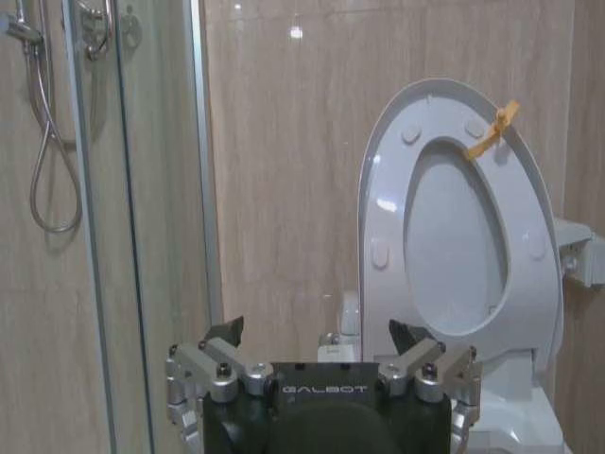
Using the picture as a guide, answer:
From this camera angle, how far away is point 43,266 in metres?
0.998

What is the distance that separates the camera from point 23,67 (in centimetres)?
94.3

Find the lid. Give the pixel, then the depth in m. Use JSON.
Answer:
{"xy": [454, 247], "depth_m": 0.658}

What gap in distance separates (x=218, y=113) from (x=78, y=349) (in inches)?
29.85

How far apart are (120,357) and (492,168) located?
30.05 inches

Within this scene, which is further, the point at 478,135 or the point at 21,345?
the point at 21,345

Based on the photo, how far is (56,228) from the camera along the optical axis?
0.982 metres

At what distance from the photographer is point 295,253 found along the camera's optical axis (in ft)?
3.145

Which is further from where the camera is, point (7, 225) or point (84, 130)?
point (7, 225)

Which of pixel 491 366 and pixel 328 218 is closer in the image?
pixel 491 366

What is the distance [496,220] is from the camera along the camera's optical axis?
625 millimetres

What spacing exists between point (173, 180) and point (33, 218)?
566 mm

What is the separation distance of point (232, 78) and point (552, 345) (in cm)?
92.2

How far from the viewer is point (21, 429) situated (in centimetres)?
103.7

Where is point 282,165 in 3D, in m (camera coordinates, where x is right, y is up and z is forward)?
(-0.081, 0.155, 0.933)

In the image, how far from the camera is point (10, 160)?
97.0 cm

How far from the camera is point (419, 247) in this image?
661 mm

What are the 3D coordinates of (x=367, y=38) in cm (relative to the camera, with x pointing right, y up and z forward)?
(16.9, 42.4, 89.1)
